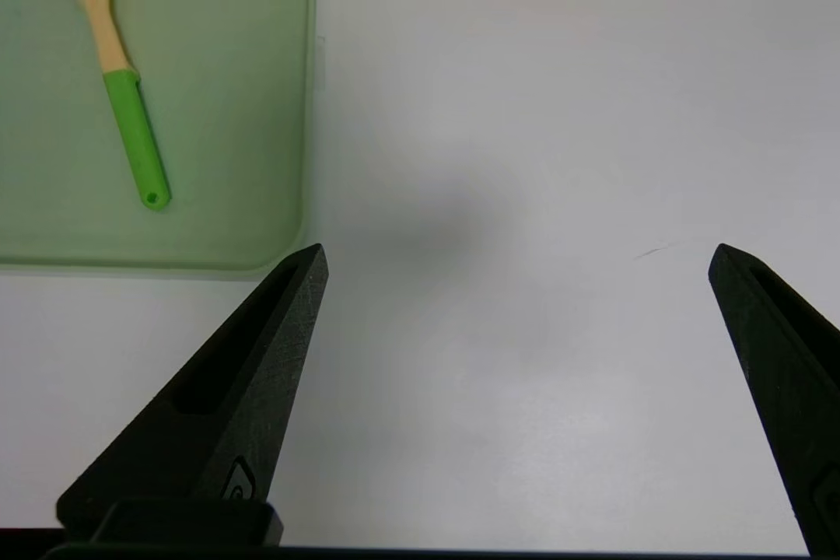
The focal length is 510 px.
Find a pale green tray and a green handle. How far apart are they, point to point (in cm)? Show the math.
Pale green tray: at (218, 51), depth ≈ 28.7 cm
Green handle: at (121, 78), depth ≈ 27.2 cm
Gap in the image plane ≈ 5.0 cm
Depth gap = 28.7 - 27.2 = 1.5 cm
Total distance = sqrt(gap in the image plane^2 + depth gap^2) = sqrt(5.0^2 + 1.5^2) = 5.2 cm
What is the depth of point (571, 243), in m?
0.297
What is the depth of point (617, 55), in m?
0.301
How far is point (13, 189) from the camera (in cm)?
28.0
